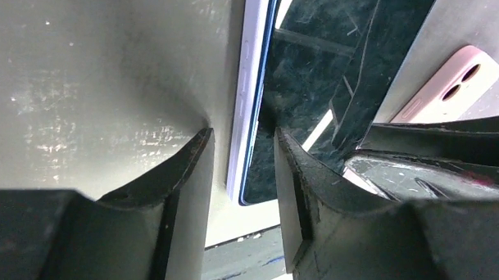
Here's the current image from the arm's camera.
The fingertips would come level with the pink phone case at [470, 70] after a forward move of 3.0 inches.
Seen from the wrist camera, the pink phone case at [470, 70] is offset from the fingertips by 6.2 inches right.
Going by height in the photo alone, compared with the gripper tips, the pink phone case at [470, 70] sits higher.
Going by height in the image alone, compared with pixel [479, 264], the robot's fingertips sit higher.
